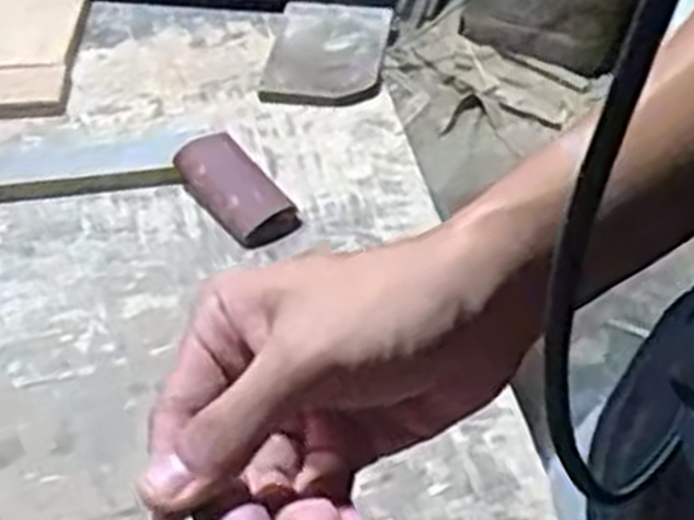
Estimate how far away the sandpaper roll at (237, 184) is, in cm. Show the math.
Endpoints: (189, 140), (281, 240)
True size ~ 11.2 cm
Apparent size = sqrt((281 - 189)**2 + (240 - 140)**2) = 136 px
Focal length ~ 1080 px
Distance = focal length * true size / apparent size = 1080 * 11.2 / 136 = 88.9 cm
